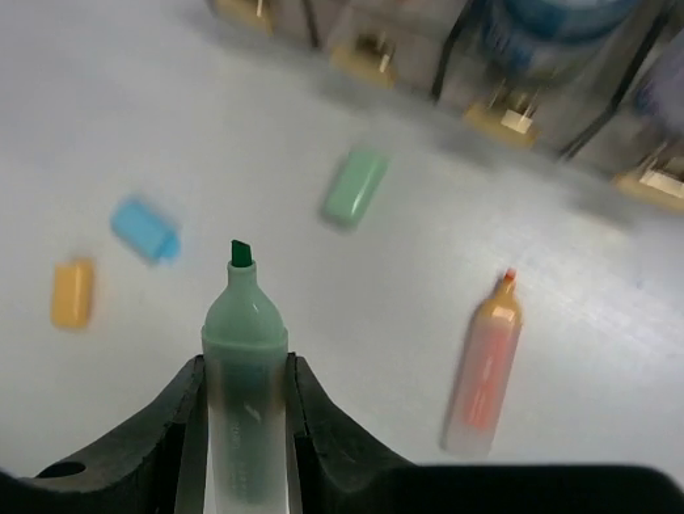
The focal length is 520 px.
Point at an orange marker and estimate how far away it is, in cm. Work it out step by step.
Location: (495, 325)
Edges: (464, 454), (509, 269)
Size in pixels = √((509 − 464)² + (454 − 269)²) = 190 px
Actual size ≈ 10.4 cm
Depth = focal length × actual size / size in pixels = 520 × 10.4 / 190 = 28.5 cm
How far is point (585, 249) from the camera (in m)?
0.281
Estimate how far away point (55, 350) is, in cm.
34.1
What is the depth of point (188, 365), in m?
0.140
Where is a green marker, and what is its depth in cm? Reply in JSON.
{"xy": [243, 335], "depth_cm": 13.3}
